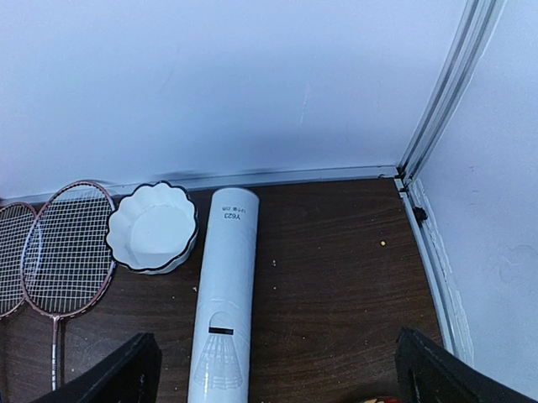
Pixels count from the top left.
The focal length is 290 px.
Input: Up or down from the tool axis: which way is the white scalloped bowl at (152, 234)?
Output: down
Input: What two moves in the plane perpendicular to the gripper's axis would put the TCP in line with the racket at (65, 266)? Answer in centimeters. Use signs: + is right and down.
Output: (-33.0, 15.4)
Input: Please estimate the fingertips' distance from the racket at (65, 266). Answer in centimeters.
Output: 42.8
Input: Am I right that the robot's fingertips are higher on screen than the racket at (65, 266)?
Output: No
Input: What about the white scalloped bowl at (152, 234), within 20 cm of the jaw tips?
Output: No
